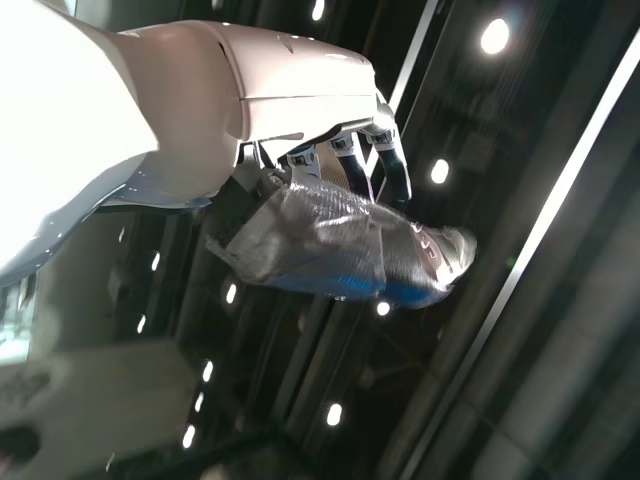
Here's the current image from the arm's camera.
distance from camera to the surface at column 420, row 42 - 646 millimetres
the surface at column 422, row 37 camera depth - 643 millimetres
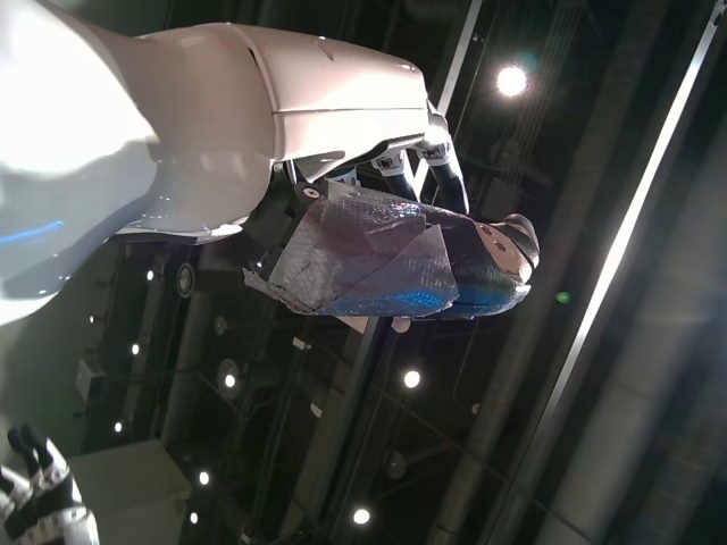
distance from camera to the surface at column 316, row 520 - 826 millimetres
